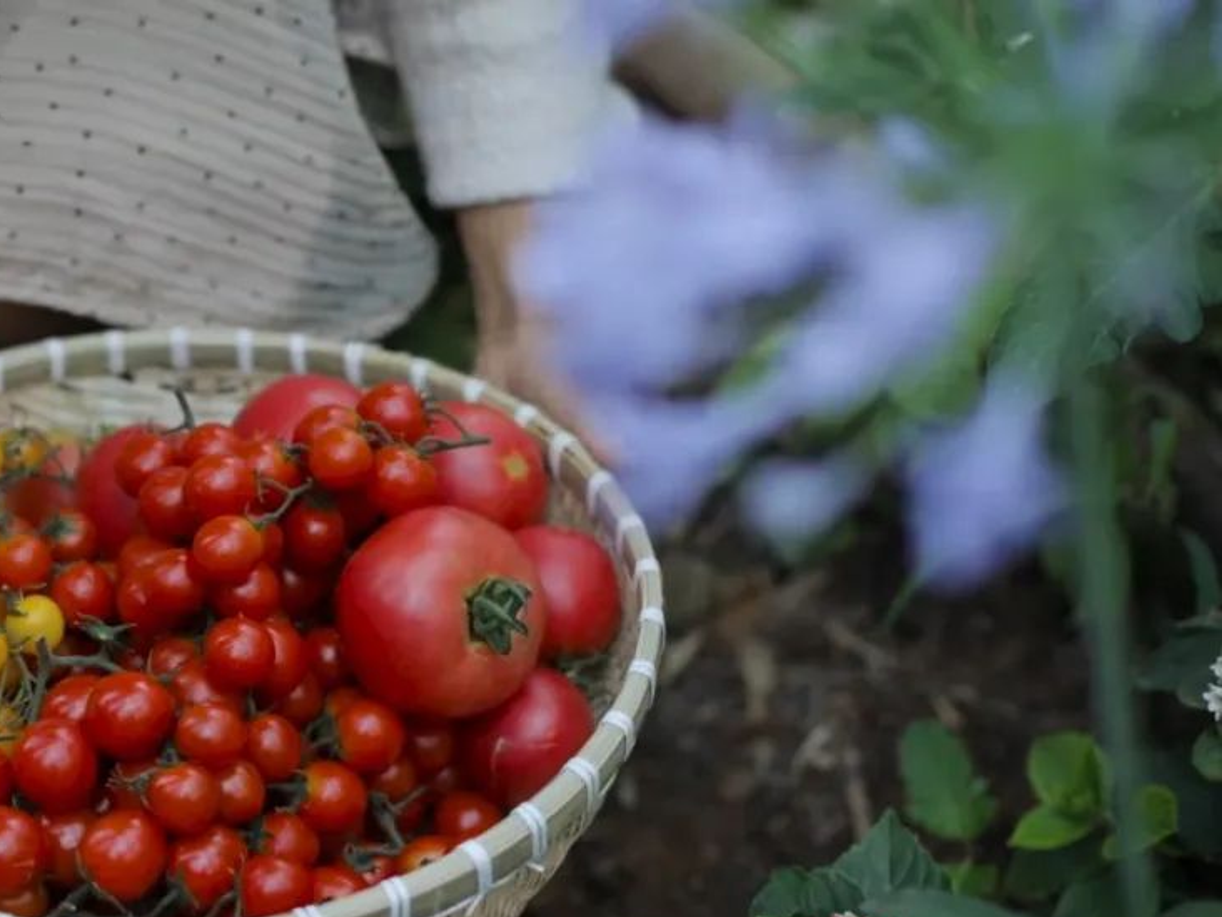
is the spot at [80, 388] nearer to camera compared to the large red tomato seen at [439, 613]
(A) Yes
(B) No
(B)
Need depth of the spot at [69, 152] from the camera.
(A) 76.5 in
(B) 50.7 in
(B)
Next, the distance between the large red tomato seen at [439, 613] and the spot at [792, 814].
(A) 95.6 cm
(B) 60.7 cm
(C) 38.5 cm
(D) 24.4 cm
(C)
